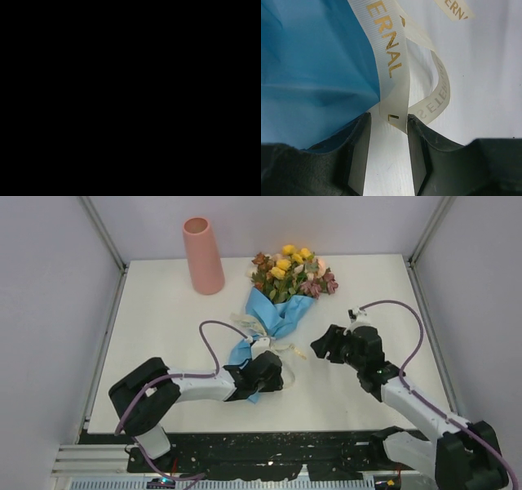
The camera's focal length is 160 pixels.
Along the camera's viewing axis, point (x=290, y=15) is 11.2 cm out.
Of point (x=343, y=103) and the cream ribbon at pixel (x=392, y=49), nearest the camera position is the cream ribbon at pixel (x=392, y=49).
Taking depth into account, the cream ribbon at pixel (x=392, y=49) and point (x=466, y=139) are 16.5 cm apart.
The distance from the camera to point (x=361, y=117) is 13.6 cm.
